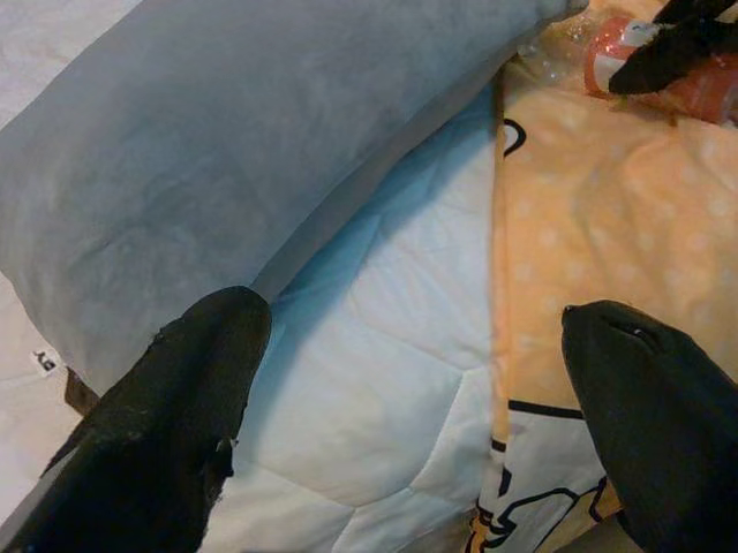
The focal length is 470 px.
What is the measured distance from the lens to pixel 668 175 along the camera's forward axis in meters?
0.30

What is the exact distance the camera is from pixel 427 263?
1.059ft

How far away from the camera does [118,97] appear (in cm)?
22.2

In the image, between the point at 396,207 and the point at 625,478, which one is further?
the point at 396,207

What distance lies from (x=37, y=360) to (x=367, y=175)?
280mm

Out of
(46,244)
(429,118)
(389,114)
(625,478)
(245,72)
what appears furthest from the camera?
(429,118)

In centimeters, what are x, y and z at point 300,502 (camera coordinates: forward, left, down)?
(28.1, 4.5, 13.2)

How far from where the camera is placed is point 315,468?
0.28m

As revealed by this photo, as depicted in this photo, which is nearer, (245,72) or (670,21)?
(245,72)

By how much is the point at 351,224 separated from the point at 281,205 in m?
0.11

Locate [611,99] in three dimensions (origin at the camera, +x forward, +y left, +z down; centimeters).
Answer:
(34.3, -17.4, -13.5)

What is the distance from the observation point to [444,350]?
11.86 inches

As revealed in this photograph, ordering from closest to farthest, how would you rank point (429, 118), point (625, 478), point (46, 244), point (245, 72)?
point (625, 478), point (46, 244), point (245, 72), point (429, 118)

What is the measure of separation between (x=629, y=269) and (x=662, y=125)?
0.12m

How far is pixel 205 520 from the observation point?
7.3cm

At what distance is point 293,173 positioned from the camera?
24.3 cm

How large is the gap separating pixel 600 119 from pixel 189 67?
0.27 metres

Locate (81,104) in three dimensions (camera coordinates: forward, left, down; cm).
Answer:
(23.1, 14.6, -8.9)

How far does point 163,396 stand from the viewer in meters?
0.06

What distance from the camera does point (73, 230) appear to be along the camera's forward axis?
0.685ft

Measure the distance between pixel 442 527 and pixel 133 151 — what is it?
0.993ft

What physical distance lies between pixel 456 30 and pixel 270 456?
0.930 feet

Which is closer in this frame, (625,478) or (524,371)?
(625,478)
